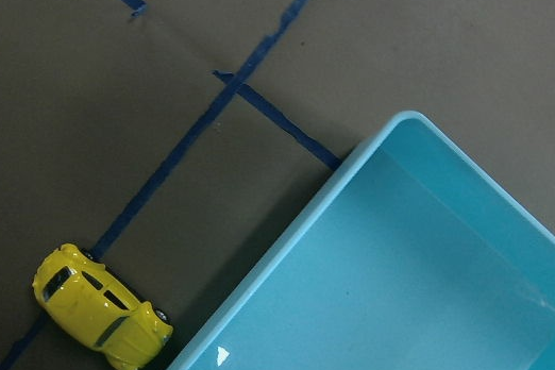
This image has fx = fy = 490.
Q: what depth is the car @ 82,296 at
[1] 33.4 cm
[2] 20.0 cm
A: 1
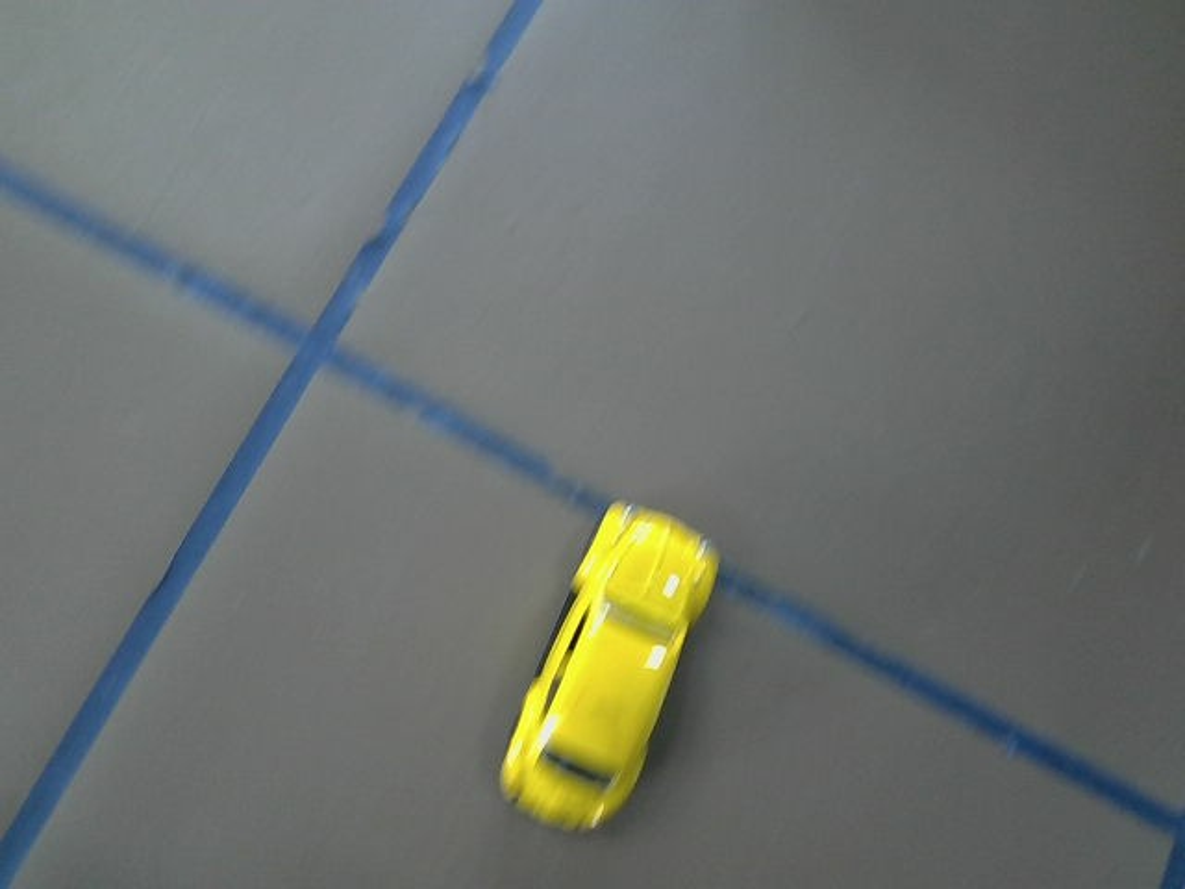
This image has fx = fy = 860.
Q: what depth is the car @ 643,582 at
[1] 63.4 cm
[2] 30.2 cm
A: 2
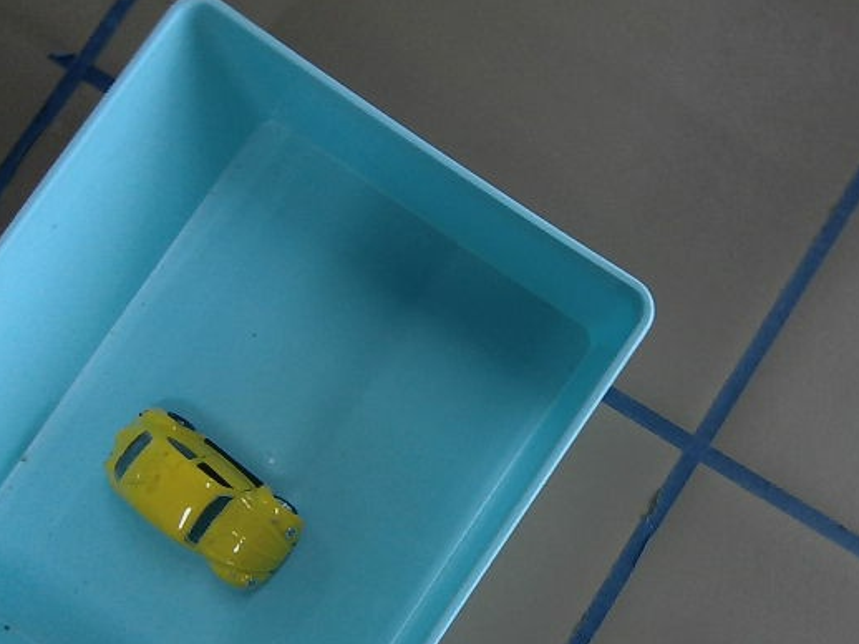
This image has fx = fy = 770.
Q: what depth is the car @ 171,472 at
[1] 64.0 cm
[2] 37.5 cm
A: 2
